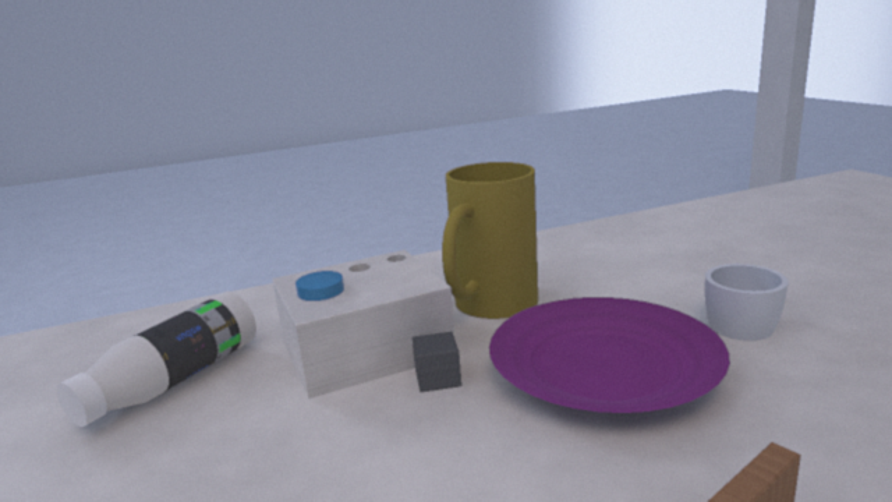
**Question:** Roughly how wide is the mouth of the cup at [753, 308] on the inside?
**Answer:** 5 centimeters

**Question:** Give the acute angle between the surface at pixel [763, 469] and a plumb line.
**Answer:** 90 deg

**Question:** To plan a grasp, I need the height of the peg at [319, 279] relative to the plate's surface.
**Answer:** 1 centimeter

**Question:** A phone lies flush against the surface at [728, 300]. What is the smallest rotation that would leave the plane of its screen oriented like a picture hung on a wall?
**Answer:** 3 deg

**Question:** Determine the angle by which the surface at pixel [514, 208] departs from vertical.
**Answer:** 0 deg

